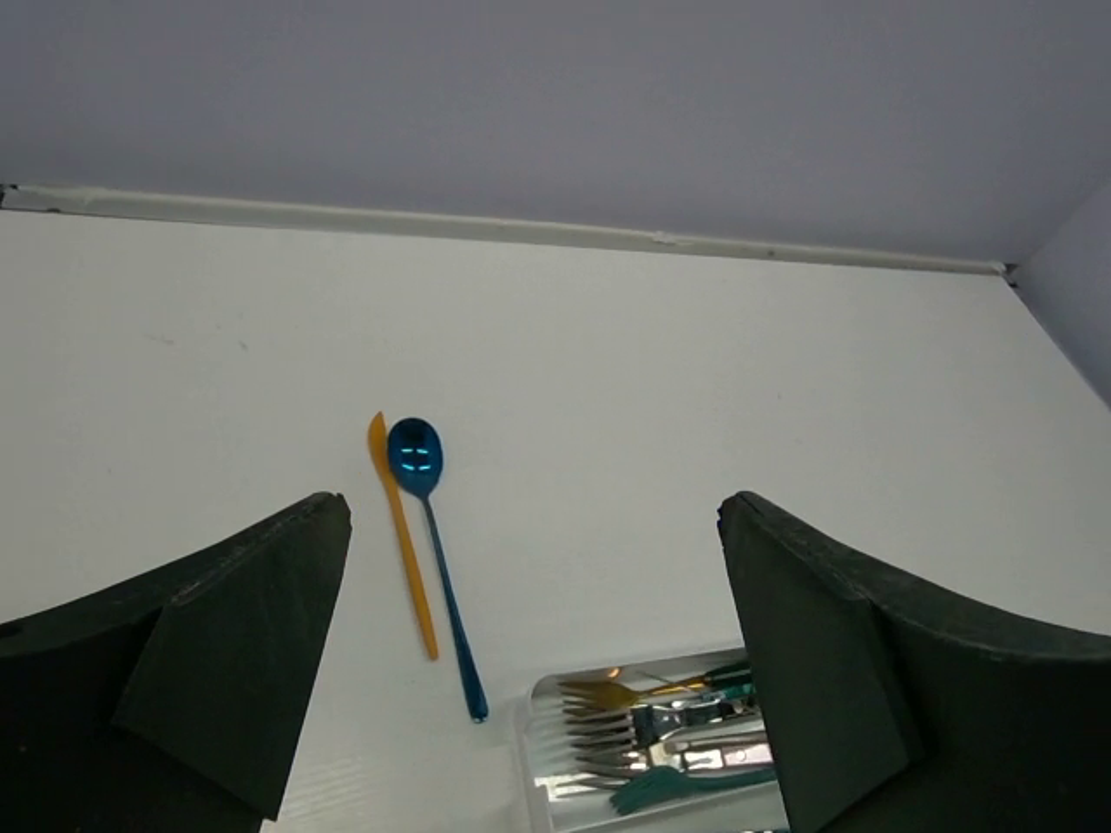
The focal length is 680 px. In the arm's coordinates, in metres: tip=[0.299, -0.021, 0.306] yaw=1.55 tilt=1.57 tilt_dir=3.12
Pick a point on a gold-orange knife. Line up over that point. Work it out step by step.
Gold-orange knife: at (375, 438)
Where the gripper would land: (413, 784)
Offset right in the picture ≈ -0.058 m
Offset up in the picture ≈ 0.225 m
Picture right, in the arm's axes = (cos(yaw), sin(yaw)) = (cos(1.55), sin(1.55)) = (0.021, 1.000)
Picture up, in the arm's axes = (-sin(yaw), cos(yaw)) = (-1.000, 0.021)
Move = offset right · picture right + offset up · picture up = -0.058 · (0.021, 1.000) + 0.225 · (-1.000, 0.021) = (-0.226, -0.053) m
New position = tip + move = (0.299, -0.021) + (-0.226, -0.053) = (0.073, -0.074) m
Length of the move = √((-0.226)² + (-0.053)²) = 0.232 m
Lined up already (within 0.02 m)? 0.232 ≥ 0.02, so no
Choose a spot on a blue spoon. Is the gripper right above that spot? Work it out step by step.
Blue spoon: at (414, 450)
Where the gripper would land: (413, 784)
Offset right in the picture ≈ -0.029 m
Offset up in the picture ≈ 0.206 m
Picture right, in the arm's axes = (cos(yaw), sin(yaw)) = (cos(1.55), sin(1.55)) = (0.021, 1.000)
Picture up, in the arm's axes = (-sin(yaw), cos(yaw)) = (-1.000, 0.021)
Move = offset right · picture right + offset up · picture up = -0.029 · (0.021, 1.000) + 0.206 · (-1.000, 0.021) = (-0.207, -0.025) m
New position = tip + move = (0.299, -0.021) + (-0.207, -0.025) = (0.092, -0.046) m
Length of the move = √((-0.207)² + (-0.025)²) = 0.209 m
Lined up (within 0.02 m)? 0.209 ≥ 0.02, so no
